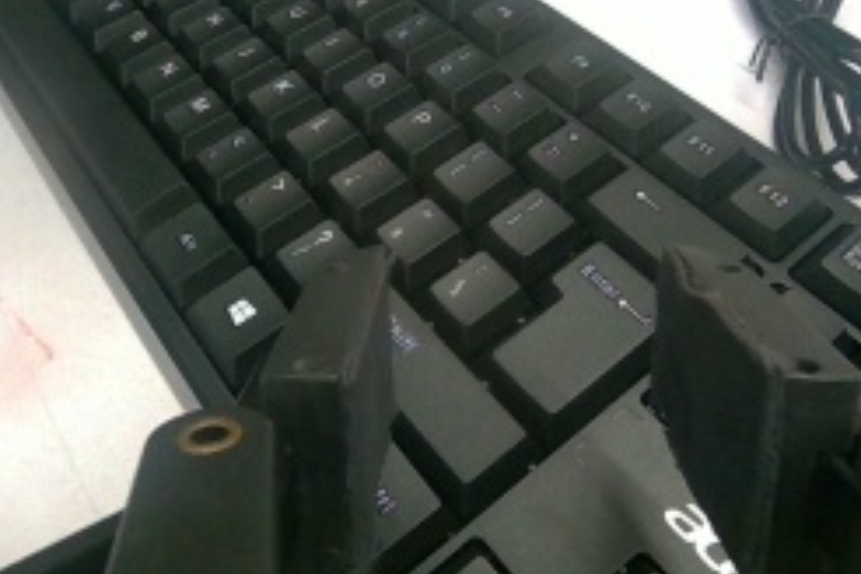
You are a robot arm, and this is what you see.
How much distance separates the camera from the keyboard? Depth: 18.7 centimetres.
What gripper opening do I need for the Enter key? Approximately 2.0 centimetres.
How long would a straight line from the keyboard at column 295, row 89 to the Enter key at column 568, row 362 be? It's about 9.9 centimetres.
